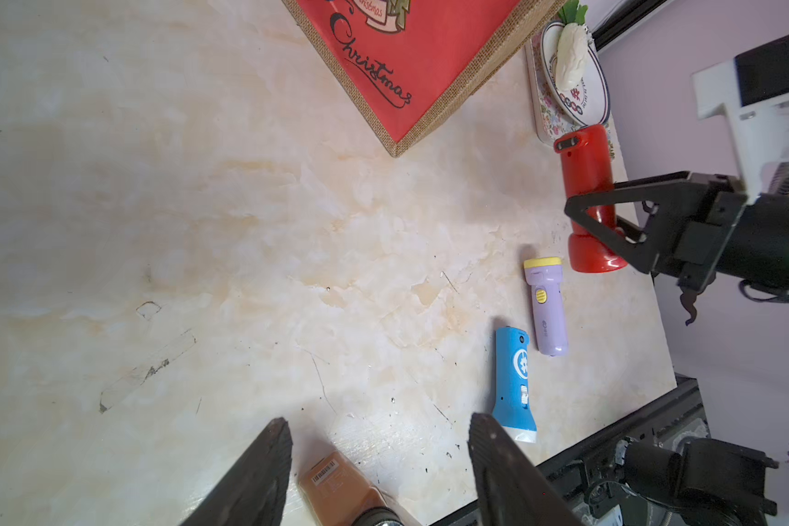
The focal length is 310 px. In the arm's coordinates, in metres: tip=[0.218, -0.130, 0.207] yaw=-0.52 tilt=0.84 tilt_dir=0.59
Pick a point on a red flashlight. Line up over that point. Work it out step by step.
Red flashlight: pixel (582, 147)
Where the gripper would land: (277, 381)
Error right in the image: about 0.215 m
Error up in the image: about 0.182 m
Image right, in the arm's axes = (cos(yaw), sin(yaw)) = (cos(-0.52), sin(-0.52)) = (0.868, -0.497)
Image up, in the arm's axes = (-sin(yaw), cos(yaw)) = (0.497, 0.868)
Move = error right * image right + error up * image up = 0.215 * (0.868, -0.497) + 0.182 * (0.497, 0.868) = (0.277, 0.051) m
Target = tip + move = (0.218, -0.130) + (0.277, 0.051) = (0.495, -0.079) m
Distance to move = sqrt(0.277^2 + 0.051^2) = 0.282 m
Lined up before moving (within 0.02 m)? 0.282 >= 0.02, so no
